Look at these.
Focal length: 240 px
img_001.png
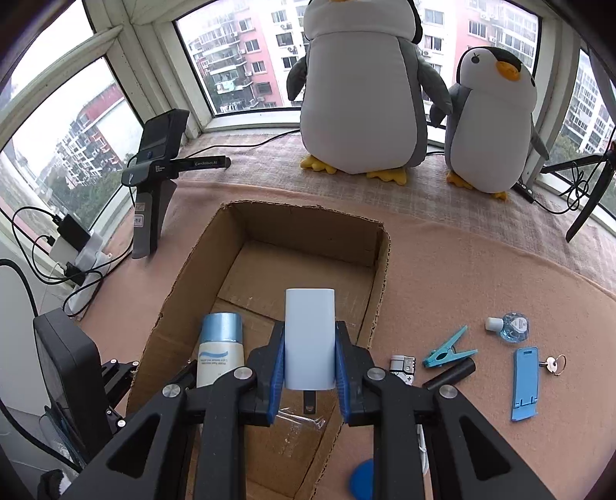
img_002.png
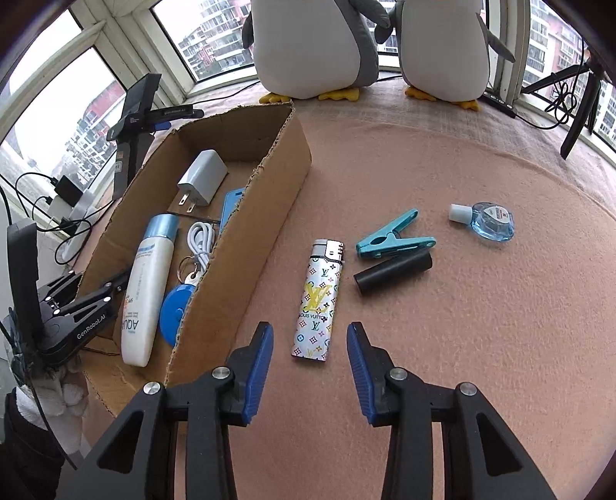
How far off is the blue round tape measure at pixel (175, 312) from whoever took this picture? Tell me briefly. 0.156m from the camera.
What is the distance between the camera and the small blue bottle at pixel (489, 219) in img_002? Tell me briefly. 0.132m or so.
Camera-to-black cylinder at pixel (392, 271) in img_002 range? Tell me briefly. Looks like 0.141m.
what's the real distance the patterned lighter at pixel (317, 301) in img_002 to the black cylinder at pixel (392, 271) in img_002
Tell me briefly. Approximately 0.050m.
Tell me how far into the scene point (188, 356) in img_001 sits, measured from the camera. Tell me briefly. Depth: 0.202m.
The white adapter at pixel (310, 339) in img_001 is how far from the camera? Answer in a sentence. It's roughly 0.106m from the lens.
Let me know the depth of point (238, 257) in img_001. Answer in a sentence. Its depth is about 0.257m.
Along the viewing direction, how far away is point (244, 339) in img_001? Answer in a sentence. The depth is 0.214m.
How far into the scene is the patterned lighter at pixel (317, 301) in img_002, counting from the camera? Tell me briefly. Roughly 0.148m from the viewpoint.
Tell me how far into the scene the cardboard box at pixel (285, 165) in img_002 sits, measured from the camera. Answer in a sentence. It's roughly 0.157m from the lens.
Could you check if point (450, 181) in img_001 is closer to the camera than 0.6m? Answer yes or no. Yes
